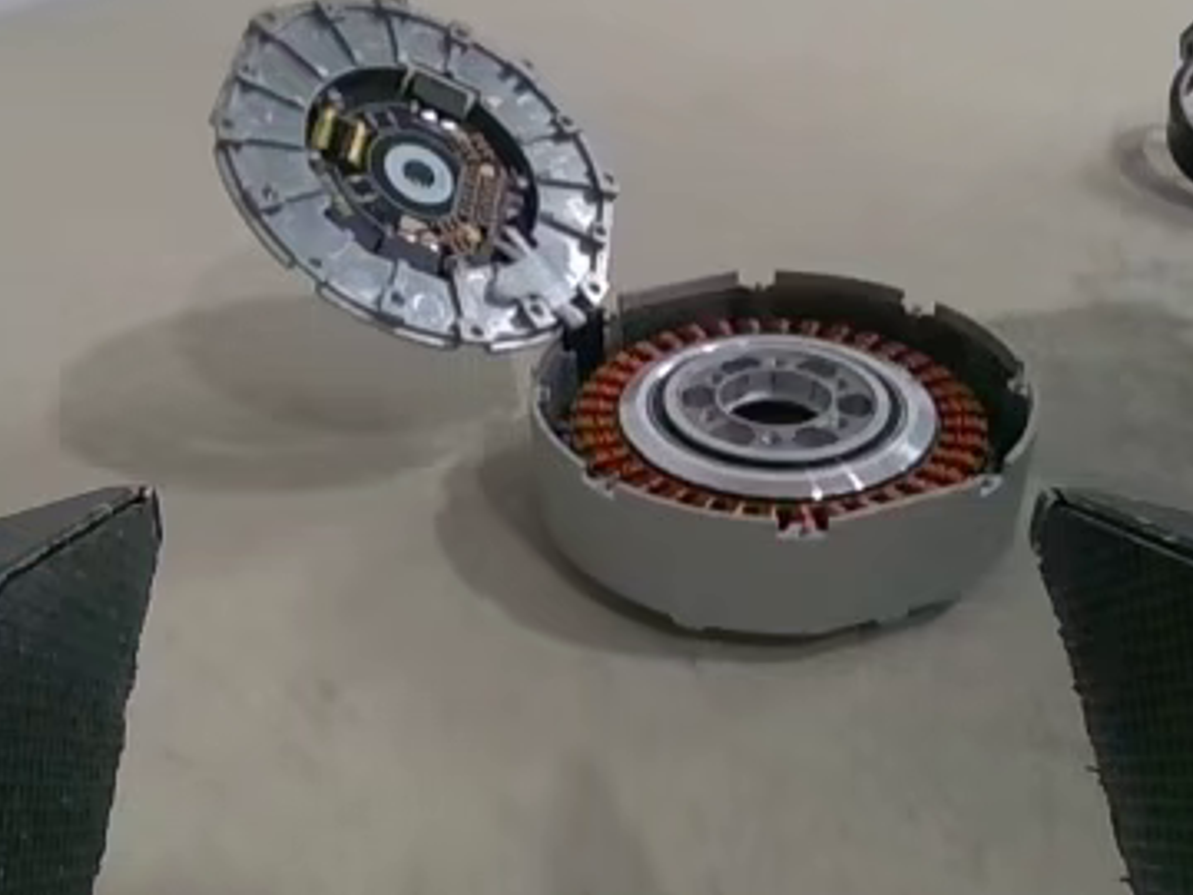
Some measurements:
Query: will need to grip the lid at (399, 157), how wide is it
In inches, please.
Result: 3.4 inches
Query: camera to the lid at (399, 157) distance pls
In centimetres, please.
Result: 27.5 centimetres
